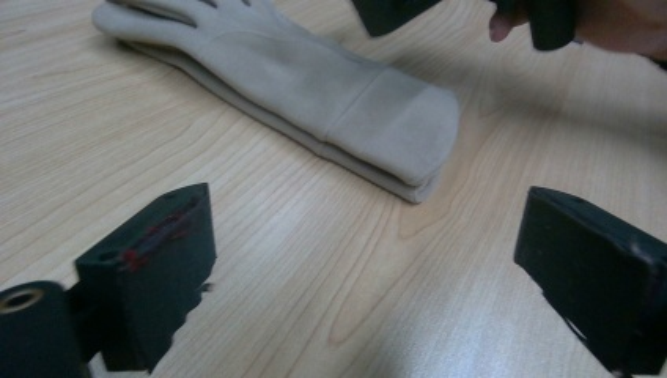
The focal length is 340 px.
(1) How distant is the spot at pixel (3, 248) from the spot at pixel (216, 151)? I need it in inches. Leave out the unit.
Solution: 3.6
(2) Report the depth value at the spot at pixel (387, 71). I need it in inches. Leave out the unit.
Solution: 8.1
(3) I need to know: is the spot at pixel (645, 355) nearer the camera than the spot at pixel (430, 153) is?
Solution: yes
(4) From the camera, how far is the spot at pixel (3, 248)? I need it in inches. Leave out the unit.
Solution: 5.2
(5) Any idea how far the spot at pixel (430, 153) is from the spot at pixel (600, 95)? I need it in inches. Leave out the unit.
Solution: 8.3
